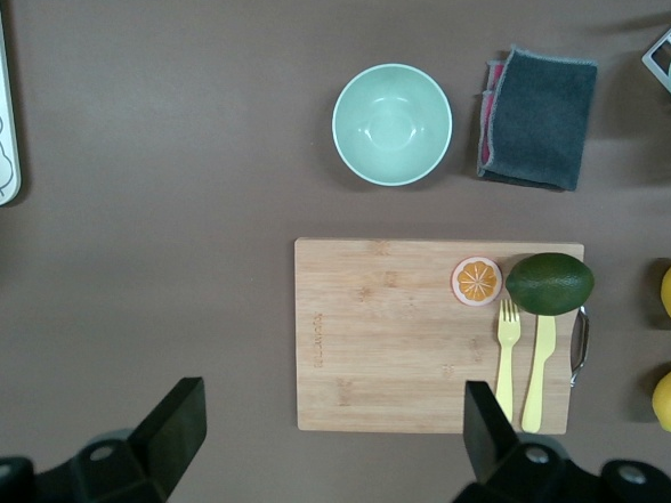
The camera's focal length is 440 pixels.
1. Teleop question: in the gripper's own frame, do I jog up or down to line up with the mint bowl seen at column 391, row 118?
Up
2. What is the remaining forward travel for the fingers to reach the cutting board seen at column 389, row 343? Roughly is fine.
Roughly 0.35 m
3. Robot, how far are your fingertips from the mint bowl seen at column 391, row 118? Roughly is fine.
Roughly 0.37 m
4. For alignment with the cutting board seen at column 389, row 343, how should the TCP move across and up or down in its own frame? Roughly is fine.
Right: 0.04 m, down: 0.11 m
